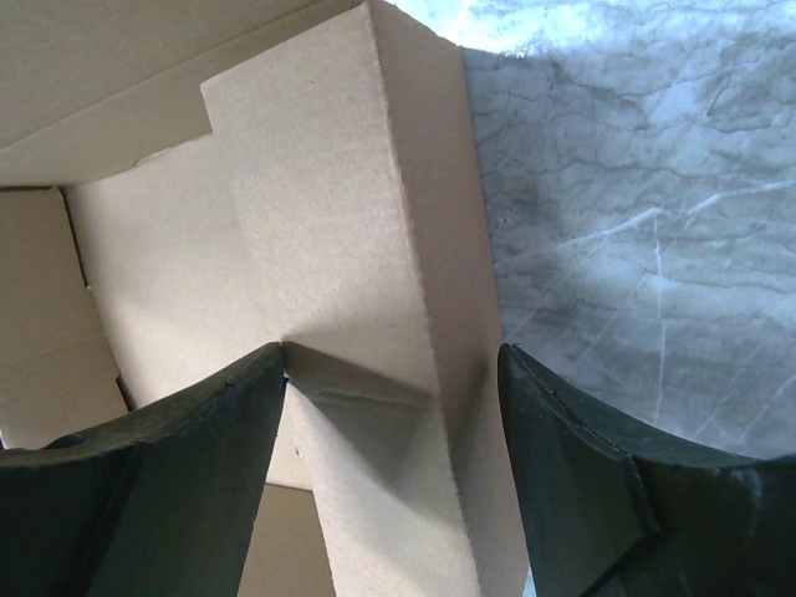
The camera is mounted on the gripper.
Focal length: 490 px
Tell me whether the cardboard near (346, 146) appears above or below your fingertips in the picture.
above
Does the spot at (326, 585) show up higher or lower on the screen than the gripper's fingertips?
lower
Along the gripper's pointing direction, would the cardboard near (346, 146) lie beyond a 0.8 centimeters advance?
yes
